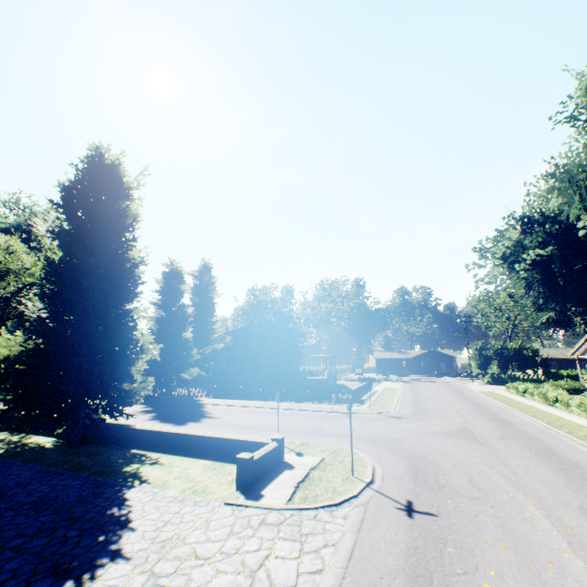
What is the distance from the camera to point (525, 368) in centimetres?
4641

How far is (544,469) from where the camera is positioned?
1075 cm

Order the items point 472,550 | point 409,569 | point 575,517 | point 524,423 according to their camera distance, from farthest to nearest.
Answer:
point 524,423 > point 575,517 > point 472,550 > point 409,569

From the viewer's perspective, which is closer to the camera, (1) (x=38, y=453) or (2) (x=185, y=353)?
(1) (x=38, y=453)

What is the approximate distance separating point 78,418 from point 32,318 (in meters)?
5.18

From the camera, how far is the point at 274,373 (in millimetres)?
44281

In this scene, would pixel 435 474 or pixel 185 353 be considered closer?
pixel 435 474

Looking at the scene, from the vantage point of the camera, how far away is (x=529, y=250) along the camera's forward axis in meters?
18.2

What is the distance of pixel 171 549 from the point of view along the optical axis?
6.20 m

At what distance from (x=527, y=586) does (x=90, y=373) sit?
15234 mm

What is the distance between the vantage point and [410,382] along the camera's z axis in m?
51.0

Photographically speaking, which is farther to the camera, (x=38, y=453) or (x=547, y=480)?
(x=38, y=453)

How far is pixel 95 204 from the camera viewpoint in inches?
616

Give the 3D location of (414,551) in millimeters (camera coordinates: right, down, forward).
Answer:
(2507, 5367, 6102)

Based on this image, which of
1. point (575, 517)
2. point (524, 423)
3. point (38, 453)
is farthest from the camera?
point (524, 423)

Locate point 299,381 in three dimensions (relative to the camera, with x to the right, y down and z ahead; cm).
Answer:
(85, 1254, 4203)

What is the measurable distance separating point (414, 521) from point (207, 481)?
6.36 metres

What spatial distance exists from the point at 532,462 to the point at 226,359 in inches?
1157

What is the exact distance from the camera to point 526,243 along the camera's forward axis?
62.6 ft

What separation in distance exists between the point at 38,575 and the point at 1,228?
5611 cm

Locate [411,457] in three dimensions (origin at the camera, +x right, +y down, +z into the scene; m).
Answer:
(4.83, 6.71, 12.03)

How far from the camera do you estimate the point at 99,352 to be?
15109 mm

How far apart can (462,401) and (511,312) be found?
50.7 m
